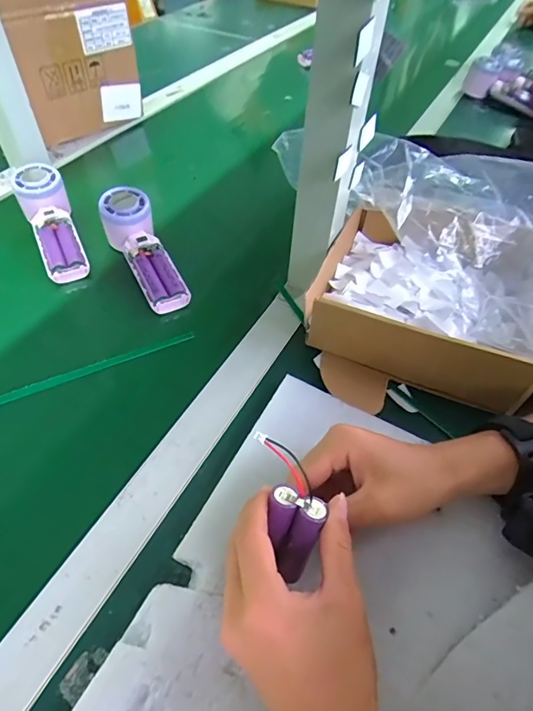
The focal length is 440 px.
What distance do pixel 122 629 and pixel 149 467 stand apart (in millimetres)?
110

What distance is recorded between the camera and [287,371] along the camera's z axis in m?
0.397

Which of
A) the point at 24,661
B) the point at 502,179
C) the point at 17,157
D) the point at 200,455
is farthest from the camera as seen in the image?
the point at 17,157

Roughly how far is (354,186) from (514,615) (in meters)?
0.380

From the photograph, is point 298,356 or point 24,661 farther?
point 298,356

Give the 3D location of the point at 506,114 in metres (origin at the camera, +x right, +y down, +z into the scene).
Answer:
(0.452, -0.455, 0.827)

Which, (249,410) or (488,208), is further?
(488,208)

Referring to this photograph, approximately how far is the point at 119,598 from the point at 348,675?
165 millimetres

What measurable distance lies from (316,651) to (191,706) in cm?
10.3

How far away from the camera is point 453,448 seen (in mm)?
321

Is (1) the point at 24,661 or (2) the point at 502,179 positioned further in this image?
(2) the point at 502,179

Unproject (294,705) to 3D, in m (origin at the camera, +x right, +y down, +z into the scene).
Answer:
(0.013, 0.168, 0.210)

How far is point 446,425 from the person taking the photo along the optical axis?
38.5 centimetres

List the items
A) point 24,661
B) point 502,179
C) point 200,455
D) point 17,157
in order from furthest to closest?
point 17,157, point 502,179, point 200,455, point 24,661

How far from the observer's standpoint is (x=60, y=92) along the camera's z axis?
62.1 centimetres

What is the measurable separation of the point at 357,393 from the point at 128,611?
26.6 centimetres

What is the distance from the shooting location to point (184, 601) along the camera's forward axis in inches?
11.31

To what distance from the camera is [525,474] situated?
31.0 cm

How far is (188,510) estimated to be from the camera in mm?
338

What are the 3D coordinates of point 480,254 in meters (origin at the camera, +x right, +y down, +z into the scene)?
(0.203, -0.096, 0.417)

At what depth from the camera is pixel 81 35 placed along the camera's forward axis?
59.8cm

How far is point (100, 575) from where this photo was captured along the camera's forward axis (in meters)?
0.305

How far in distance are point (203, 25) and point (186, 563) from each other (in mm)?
1264
